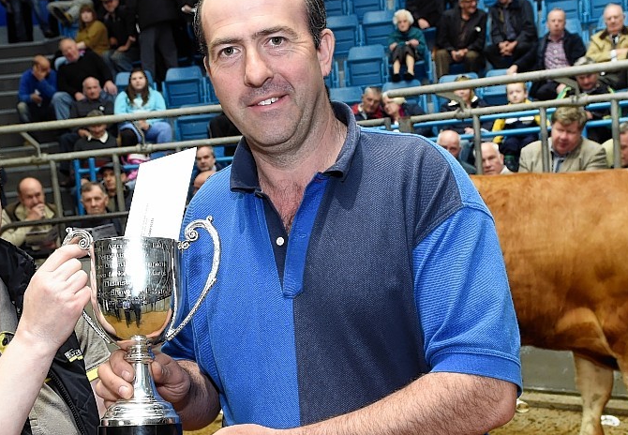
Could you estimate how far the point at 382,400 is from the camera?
1582mm

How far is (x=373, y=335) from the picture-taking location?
5.53 feet

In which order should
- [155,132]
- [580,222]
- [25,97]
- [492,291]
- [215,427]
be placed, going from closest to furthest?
[492,291] < [580,222] < [215,427] < [155,132] < [25,97]

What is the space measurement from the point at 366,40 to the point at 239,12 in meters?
13.3

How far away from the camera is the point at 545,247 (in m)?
5.35

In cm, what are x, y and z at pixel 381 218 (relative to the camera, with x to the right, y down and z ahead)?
(11, 0, 169)

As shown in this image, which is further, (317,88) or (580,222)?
(580,222)

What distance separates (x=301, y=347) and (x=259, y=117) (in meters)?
0.40

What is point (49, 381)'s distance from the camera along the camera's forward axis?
6.47 feet

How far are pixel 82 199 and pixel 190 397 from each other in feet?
20.9

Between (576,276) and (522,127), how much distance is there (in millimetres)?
4326

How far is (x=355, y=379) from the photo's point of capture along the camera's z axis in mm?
1686

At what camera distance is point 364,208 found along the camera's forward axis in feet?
5.60

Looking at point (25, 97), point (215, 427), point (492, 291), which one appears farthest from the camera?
point (25, 97)

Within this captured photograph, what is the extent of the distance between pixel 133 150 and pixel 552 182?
3746mm

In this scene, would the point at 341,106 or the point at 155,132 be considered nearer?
the point at 341,106

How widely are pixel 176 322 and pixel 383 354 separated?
1.39ft

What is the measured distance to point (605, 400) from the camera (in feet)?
18.5

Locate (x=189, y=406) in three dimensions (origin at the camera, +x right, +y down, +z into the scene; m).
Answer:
(-0.24, 0.37, 1.96)

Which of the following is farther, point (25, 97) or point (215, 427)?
point (25, 97)

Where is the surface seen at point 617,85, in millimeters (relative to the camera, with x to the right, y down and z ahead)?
(2802, -1212, 9422)

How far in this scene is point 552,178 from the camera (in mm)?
5555

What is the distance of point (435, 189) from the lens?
66.5 inches
